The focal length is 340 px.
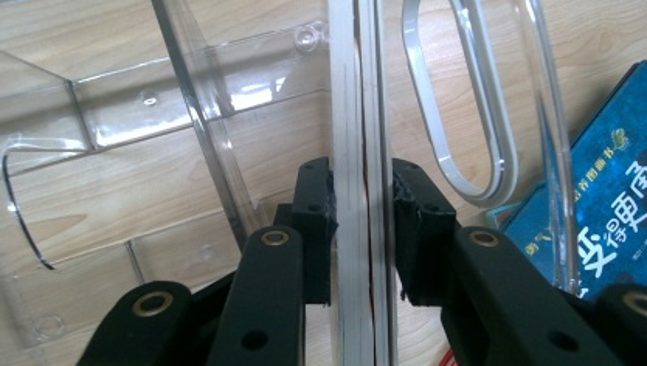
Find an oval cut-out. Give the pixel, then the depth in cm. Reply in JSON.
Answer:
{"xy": [467, 112], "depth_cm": 23.6}

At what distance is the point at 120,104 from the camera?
0.654 ft

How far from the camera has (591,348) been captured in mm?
47

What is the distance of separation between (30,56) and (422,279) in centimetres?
23.9

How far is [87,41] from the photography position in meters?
0.194

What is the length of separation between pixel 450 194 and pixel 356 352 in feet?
0.565

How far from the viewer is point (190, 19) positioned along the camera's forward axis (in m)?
0.202

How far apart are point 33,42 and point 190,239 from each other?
0.467 ft

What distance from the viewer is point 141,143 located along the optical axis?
0.665 feet

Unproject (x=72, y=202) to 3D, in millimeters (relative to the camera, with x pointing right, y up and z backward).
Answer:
(-149, -12, -199)

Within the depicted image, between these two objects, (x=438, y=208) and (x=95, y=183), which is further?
(x=95, y=183)

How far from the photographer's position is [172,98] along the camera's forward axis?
0.669 ft

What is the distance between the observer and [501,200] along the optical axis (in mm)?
97

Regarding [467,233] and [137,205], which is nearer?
[467,233]

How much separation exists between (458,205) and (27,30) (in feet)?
0.945

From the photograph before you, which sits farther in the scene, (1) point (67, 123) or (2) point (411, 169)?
(1) point (67, 123)

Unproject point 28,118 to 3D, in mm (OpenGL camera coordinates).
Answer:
(-169, 37, -192)

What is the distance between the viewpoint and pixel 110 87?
0.198 meters
